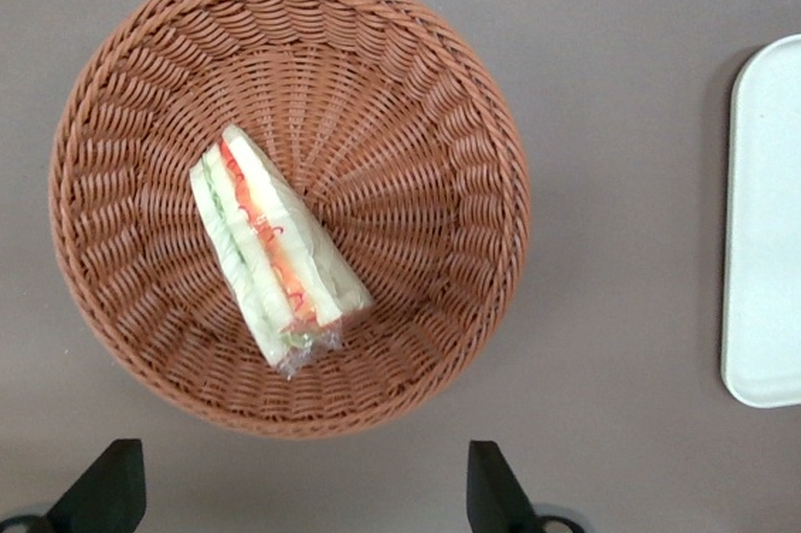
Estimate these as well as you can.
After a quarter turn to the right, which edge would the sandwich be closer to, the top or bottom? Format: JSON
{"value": "top"}

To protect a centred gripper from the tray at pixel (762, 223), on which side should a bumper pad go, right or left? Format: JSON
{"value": "right"}

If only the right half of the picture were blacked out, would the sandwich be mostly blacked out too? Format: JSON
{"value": "no"}

